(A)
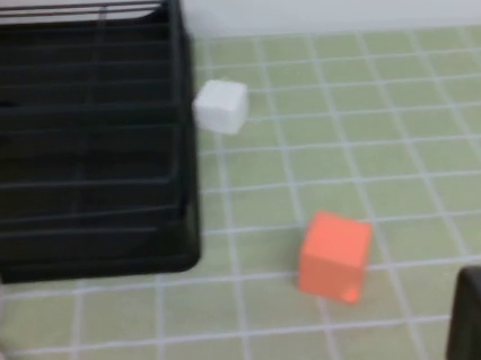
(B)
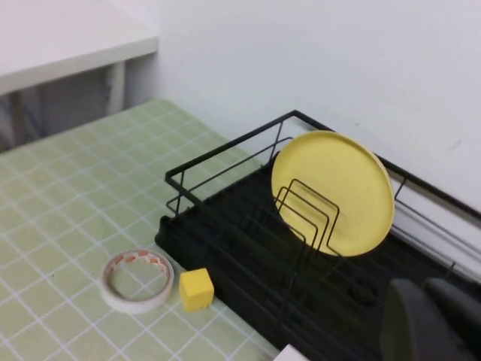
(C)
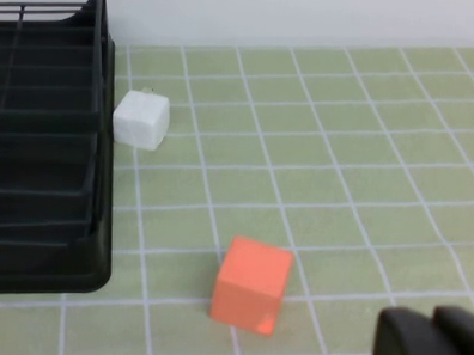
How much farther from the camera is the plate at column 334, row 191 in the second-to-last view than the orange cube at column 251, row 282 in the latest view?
253 mm
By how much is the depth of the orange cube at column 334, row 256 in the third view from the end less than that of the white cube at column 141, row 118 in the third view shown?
130 mm
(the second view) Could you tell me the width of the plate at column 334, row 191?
185 mm
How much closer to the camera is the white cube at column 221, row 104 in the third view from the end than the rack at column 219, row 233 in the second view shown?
123 mm
